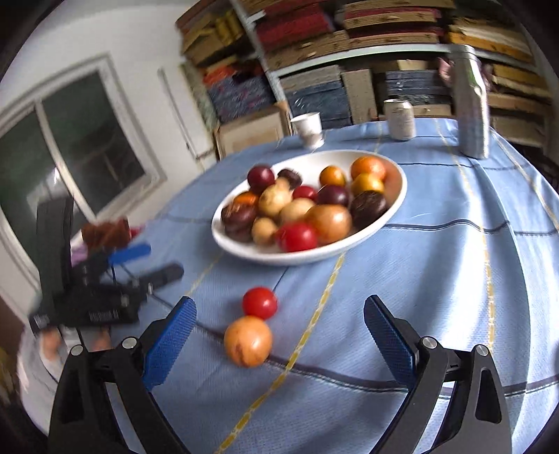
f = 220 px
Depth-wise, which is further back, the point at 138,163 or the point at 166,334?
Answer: point at 138,163
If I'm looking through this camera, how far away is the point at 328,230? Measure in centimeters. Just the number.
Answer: 19.1
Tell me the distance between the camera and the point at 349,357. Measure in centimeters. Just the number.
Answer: 13.1
